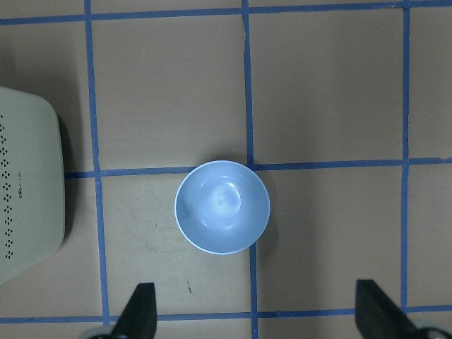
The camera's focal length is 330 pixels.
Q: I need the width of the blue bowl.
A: 138 mm
